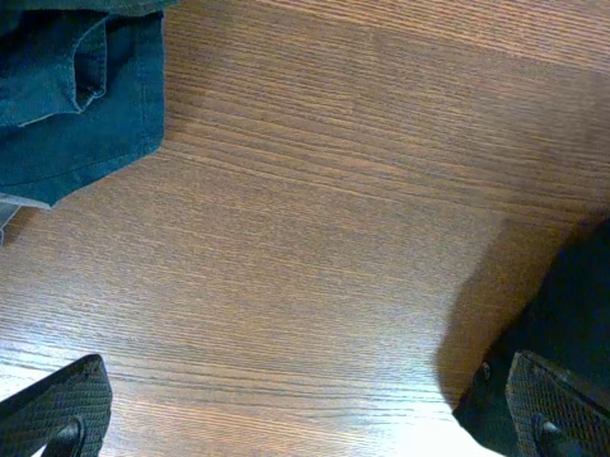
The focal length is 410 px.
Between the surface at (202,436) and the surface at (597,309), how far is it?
Around 283 mm.
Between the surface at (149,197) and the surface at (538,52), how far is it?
Around 268 mm.
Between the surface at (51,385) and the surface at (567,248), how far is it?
Around 307 mm.
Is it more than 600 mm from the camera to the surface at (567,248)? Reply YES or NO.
NO
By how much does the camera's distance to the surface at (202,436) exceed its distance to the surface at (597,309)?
Looks like 64 mm.
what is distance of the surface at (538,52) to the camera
The surface at (538,52) sits about 258 mm away.
